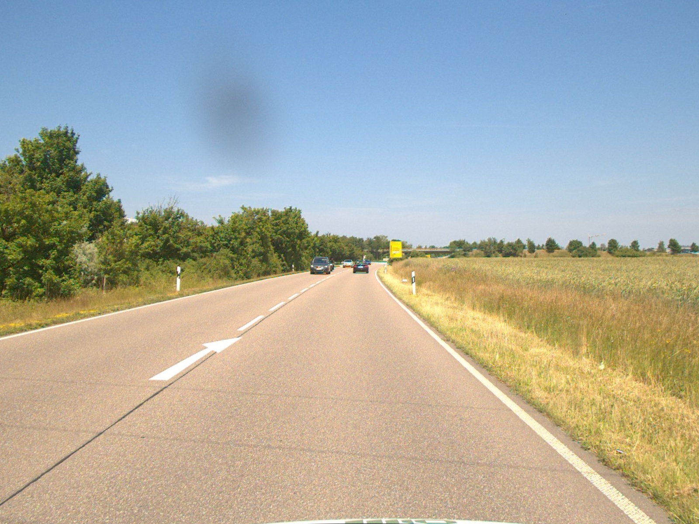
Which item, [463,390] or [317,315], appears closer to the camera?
[463,390]

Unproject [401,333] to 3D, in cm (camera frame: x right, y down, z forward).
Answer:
(109, 142, 1477)

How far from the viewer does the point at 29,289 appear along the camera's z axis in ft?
77.3

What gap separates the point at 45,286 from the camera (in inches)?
944

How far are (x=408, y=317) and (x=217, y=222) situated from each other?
126ft

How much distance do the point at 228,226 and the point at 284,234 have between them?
26.7 meters

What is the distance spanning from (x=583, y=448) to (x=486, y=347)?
5.98 meters

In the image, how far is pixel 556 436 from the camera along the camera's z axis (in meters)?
6.27

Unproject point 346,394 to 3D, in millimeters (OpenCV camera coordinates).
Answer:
(-30, 1430, 7971)

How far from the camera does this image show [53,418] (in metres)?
6.62

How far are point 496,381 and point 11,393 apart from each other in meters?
5.75

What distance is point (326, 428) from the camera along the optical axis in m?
6.35

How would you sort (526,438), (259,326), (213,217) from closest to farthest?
(526,438) < (259,326) < (213,217)

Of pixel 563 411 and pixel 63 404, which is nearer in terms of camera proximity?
pixel 563 411

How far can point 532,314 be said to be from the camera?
17.4m

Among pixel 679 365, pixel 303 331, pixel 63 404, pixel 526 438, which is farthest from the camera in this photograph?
pixel 303 331

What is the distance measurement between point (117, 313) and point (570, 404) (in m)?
14.3

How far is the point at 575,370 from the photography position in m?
10.1

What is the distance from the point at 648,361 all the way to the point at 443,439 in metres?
5.11

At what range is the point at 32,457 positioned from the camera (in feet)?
17.7

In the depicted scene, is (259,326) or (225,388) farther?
(259,326)

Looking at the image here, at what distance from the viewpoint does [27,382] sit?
848 cm

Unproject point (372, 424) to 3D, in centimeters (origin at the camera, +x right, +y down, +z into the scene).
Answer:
(22, 145, 659)
